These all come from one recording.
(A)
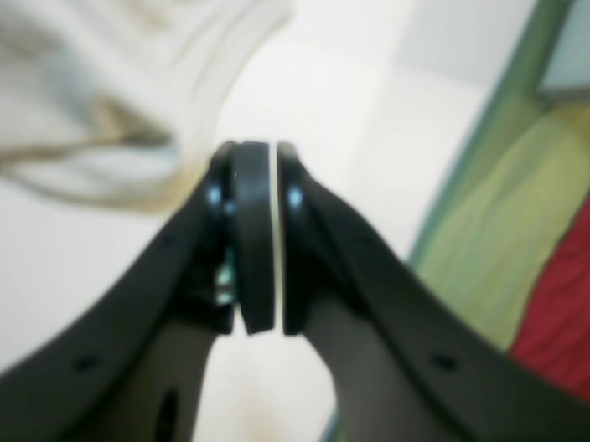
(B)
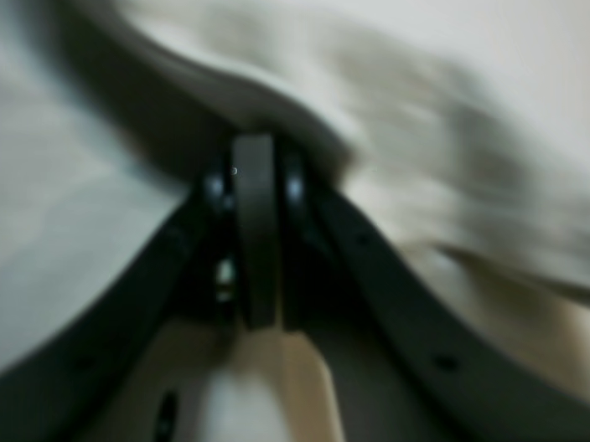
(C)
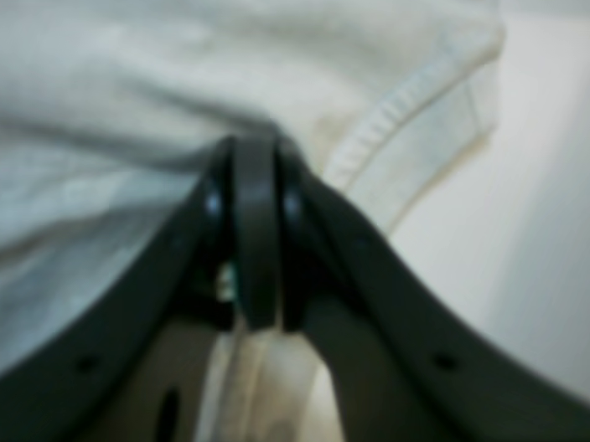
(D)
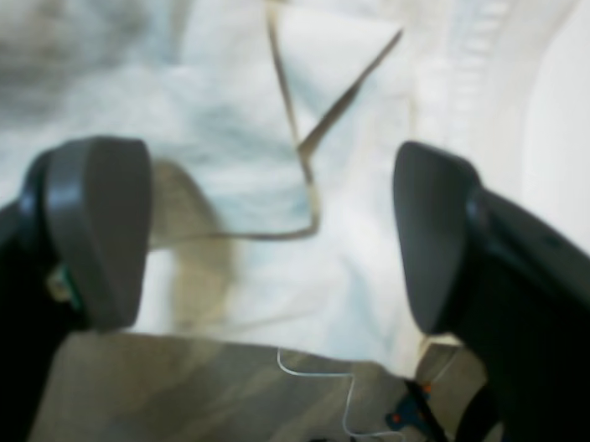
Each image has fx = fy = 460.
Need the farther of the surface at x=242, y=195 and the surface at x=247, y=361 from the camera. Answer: surface at x=247, y=361
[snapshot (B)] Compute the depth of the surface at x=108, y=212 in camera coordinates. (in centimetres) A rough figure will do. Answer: 10
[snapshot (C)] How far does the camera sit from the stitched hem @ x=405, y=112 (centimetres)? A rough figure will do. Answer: 12
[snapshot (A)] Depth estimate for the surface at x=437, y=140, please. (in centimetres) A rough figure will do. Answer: 38
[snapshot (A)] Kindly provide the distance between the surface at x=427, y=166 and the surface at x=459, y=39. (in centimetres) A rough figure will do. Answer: 11
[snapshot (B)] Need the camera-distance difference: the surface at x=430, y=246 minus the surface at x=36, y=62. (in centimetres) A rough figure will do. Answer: 3
